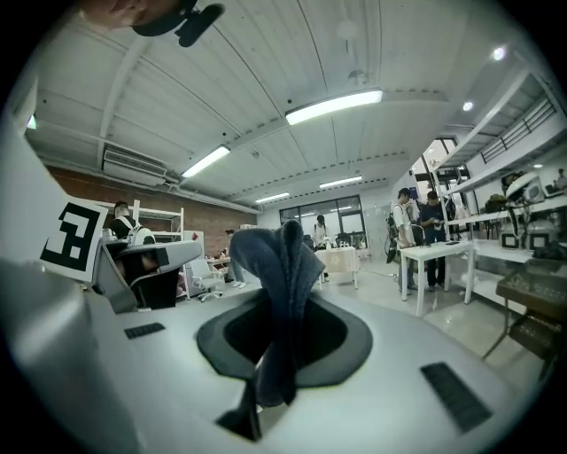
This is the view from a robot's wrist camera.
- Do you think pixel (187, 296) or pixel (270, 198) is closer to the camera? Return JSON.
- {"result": "pixel (187, 296)"}
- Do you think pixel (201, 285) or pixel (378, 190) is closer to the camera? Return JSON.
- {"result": "pixel (201, 285)"}
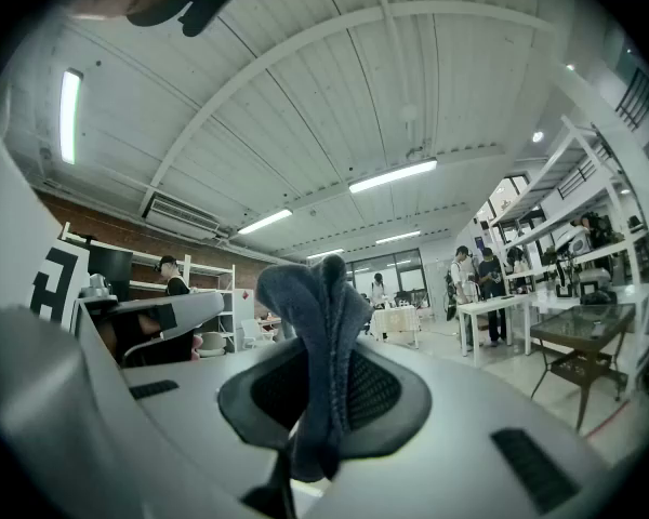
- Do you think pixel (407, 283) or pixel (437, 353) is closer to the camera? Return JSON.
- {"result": "pixel (437, 353)"}
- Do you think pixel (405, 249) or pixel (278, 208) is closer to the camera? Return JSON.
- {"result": "pixel (278, 208)"}
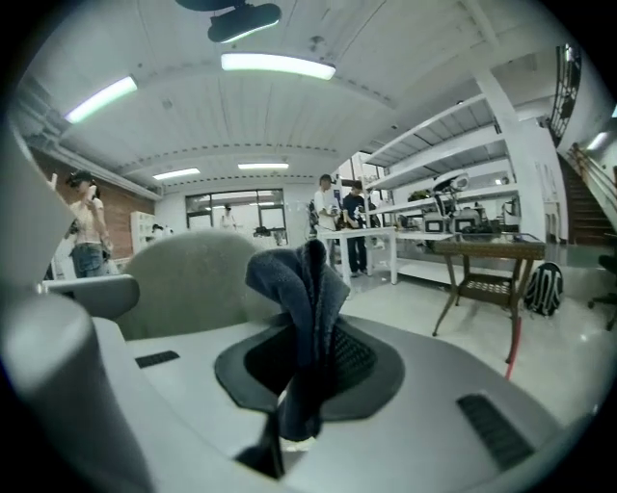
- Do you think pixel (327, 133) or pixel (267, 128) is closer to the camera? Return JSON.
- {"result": "pixel (267, 128)"}
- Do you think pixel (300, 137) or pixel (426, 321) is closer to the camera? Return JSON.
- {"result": "pixel (426, 321)"}
